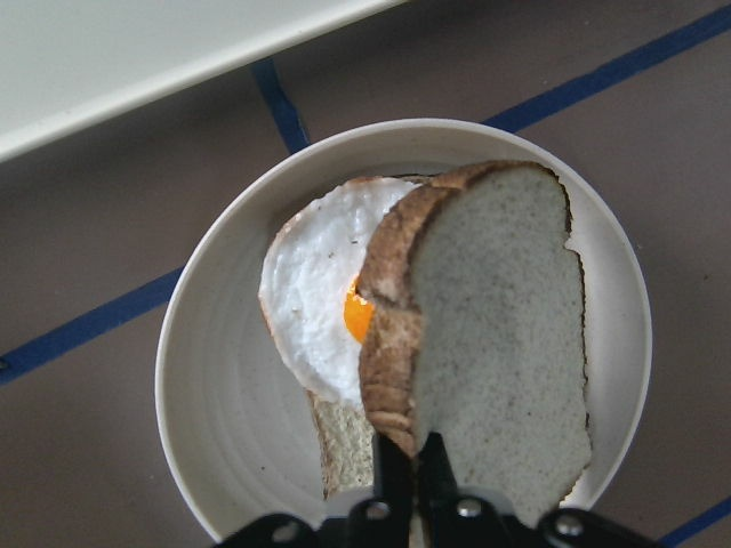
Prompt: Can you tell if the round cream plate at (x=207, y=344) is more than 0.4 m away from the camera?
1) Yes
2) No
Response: 2

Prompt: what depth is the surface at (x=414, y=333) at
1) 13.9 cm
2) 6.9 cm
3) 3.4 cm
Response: 1

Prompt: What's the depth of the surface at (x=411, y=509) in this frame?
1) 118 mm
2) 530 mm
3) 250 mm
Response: 1

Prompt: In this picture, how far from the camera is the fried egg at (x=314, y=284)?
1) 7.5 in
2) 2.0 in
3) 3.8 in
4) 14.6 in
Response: 1

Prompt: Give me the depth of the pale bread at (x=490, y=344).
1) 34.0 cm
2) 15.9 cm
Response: 2

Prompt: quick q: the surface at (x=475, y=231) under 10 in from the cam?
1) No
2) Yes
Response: 2

